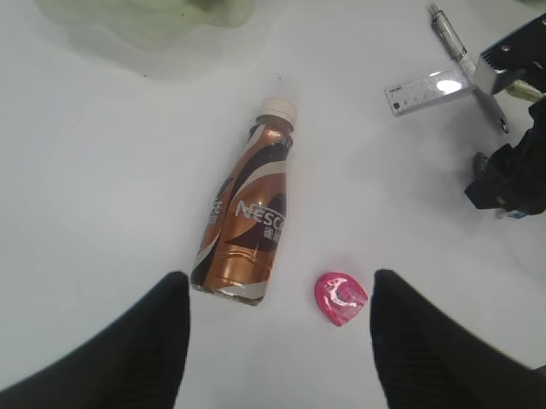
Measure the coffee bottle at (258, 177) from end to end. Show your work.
Actual span ≈ 16.2 cm
Opposite edges: (224, 297), (281, 99)
Apparent span = √((281 - 224)² + (297 - 99)²) = 206 px
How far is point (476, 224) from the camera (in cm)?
39.4
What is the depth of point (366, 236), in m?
0.374
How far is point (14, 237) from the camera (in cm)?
32.5
